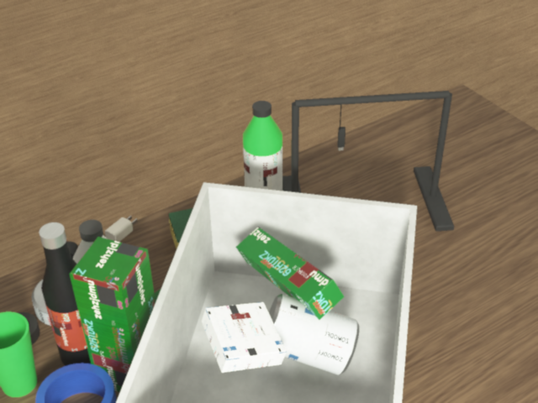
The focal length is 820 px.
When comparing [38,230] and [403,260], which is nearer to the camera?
[403,260]

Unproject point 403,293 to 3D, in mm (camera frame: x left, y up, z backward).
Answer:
(-163, -112, -990)

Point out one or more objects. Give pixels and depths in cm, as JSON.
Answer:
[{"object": "box", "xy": [290, 272], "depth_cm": 104.7}, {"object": "cup", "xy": [16, 356], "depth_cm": 103.1}]

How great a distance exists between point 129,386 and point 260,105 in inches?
21.36

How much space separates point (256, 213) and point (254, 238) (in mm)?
49

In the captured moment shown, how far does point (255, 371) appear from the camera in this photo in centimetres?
111.1

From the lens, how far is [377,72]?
123.65 inches

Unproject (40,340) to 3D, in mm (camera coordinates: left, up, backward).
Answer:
(325, -198, -1162)

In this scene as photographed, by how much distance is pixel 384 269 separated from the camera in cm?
119.1

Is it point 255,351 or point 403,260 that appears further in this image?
point 403,260

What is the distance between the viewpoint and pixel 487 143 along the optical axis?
1.509 m

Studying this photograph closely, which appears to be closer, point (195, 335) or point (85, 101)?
point (195, 335)

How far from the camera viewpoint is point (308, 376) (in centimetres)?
110.3

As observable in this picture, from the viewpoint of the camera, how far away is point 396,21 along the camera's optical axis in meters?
3.454

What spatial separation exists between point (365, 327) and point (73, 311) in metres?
0.409

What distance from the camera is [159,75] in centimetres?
314.3

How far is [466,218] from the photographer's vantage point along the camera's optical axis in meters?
1.349

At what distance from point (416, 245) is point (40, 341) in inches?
23.26
